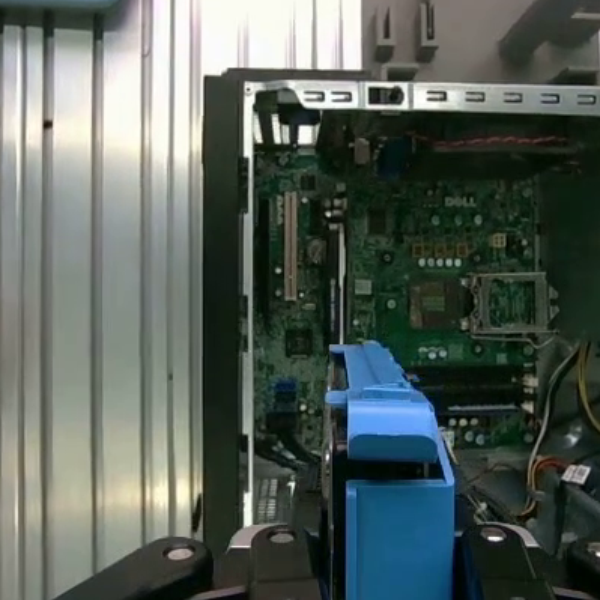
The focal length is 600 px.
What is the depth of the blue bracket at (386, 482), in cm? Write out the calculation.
Actual size ≈ 2.2 cm
Edges: (346, 486), (452, 477)
Apparent size = √((452 - 346)² + (486 - 477)²) = 106 px
Distance = focal length × actual size / apparent size = 600 × 2.2 / 106 = 12.5 cm
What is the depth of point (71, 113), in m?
0.491
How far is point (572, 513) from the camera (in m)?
0.426
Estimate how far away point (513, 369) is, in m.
0.486
